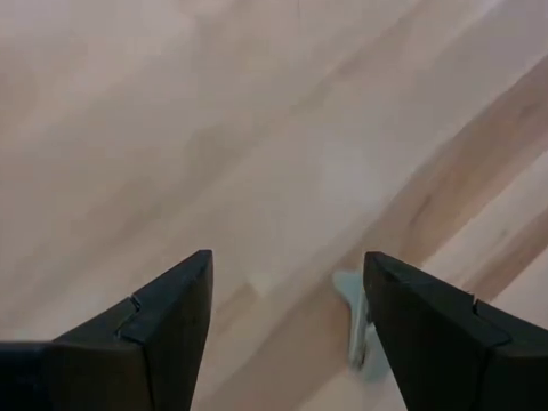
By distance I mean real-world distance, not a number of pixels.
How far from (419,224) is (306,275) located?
0.071 metres

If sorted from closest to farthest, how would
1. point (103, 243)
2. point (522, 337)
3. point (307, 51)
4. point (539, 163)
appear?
1. point (522, 337)
2. point (103, 243)
3. point (307, 51)
4. point (539, 163)

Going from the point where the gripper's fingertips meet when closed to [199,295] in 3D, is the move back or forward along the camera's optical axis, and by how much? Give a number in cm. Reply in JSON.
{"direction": "back", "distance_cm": 2.1}

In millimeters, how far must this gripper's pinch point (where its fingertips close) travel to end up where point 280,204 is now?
88

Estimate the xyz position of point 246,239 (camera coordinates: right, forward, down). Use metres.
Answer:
(-0.015, 0.191, 0.017)

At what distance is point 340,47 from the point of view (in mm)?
209

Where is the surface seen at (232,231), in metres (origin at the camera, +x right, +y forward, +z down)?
(-0.022, 0.189, 0.013)

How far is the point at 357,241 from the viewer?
0.203m

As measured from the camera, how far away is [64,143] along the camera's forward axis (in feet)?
0.573

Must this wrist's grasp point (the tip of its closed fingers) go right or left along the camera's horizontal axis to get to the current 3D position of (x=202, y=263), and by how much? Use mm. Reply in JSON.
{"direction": "left", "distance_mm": 23}

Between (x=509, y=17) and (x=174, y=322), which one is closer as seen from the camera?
(x=174, y=322)

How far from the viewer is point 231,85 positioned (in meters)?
0.194

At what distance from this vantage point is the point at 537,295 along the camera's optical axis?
225 mm

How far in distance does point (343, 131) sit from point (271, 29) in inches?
2.67

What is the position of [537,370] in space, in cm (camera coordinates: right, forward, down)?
(3.5, 5.0, 2.2)

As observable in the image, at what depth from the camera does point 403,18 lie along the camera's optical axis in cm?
21.8

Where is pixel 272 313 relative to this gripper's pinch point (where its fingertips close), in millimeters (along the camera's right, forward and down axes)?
(-5, 81, 36)

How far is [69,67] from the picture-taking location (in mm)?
177

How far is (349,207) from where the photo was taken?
0.204m

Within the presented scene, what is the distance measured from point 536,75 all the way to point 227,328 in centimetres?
23.7

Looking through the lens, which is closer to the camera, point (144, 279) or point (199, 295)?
point (199, 295)

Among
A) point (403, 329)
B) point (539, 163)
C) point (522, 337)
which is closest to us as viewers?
point (522, 337)

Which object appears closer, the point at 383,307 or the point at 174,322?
the point at 174,322

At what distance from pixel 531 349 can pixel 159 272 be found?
0.157m

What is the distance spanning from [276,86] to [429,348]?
0.158 m

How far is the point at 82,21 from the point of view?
0.591 feet

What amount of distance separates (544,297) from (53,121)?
0.289 m
